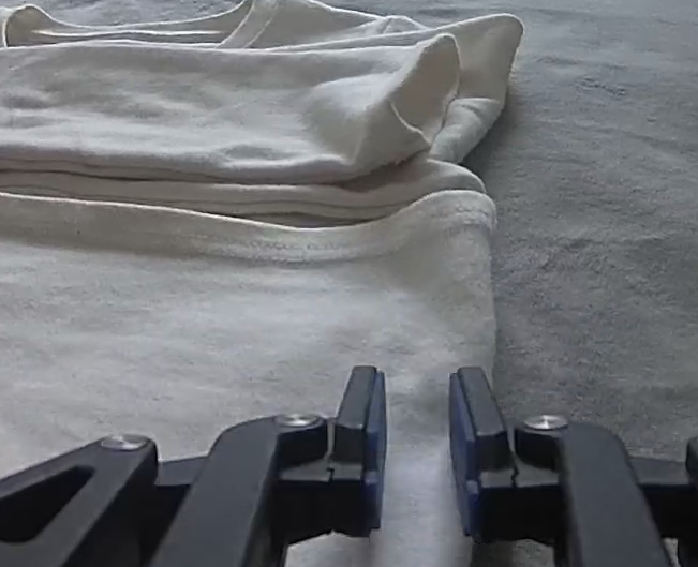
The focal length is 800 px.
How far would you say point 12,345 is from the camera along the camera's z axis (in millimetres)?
210

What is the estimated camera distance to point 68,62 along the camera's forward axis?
32.9cm

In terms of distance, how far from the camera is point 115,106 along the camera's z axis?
30.6cm

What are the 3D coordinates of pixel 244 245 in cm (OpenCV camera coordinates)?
(-3.1, -1.1, 24.0)

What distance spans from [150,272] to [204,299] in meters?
0.023

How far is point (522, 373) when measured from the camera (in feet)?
0.641

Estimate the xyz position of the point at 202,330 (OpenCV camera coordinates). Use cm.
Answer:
(-3.9, 1.3, 21.2)

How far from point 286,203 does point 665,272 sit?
0.118 m

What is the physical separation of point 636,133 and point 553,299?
9.9cm

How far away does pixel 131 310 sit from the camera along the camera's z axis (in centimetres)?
22.0

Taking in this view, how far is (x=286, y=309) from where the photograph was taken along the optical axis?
0.215m

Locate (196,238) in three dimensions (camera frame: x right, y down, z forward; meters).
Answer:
(-0.047, -0.013, 0.243)

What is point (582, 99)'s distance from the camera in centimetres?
30.3

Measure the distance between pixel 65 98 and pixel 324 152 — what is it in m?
0.127

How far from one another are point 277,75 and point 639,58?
0.160 meters

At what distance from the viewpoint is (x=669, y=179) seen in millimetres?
256

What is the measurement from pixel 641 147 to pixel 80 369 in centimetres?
20.2

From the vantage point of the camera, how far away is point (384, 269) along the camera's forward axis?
22.2 centimetres
